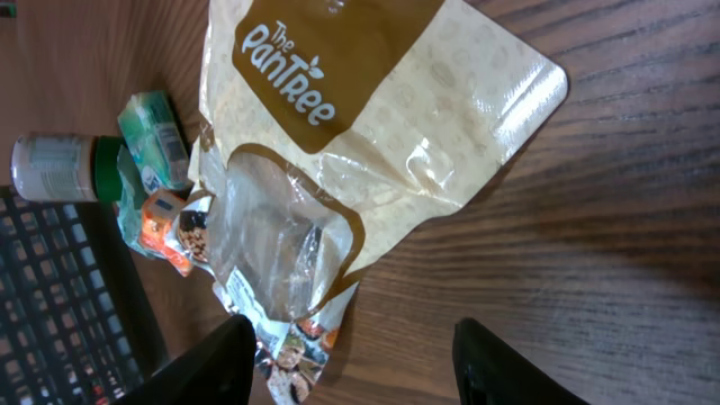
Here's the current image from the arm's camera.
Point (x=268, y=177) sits 147 mm from the camera.
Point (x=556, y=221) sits 106 mm from the camera.
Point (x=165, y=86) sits 279 mm from the camera.
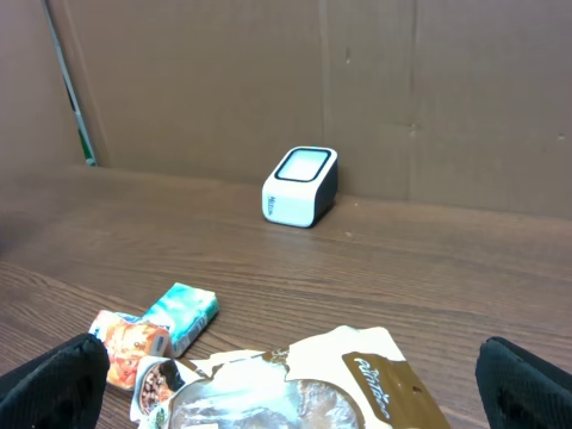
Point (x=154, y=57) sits 780 mm from the camera.
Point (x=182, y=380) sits 313 mm from the camera.
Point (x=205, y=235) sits 583 mm from the camera.
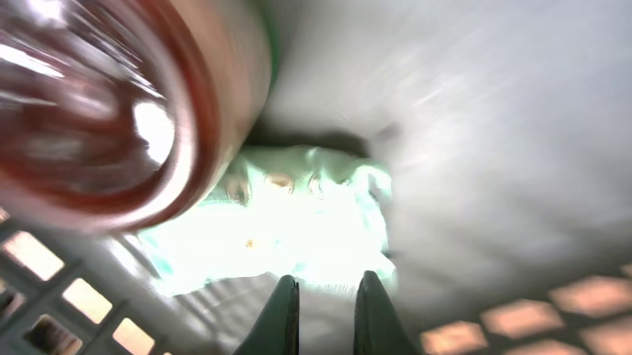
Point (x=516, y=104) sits 123 mm from the camera.
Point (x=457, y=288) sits 170 mm from the camera.
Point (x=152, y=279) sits 183 mm from the camera.
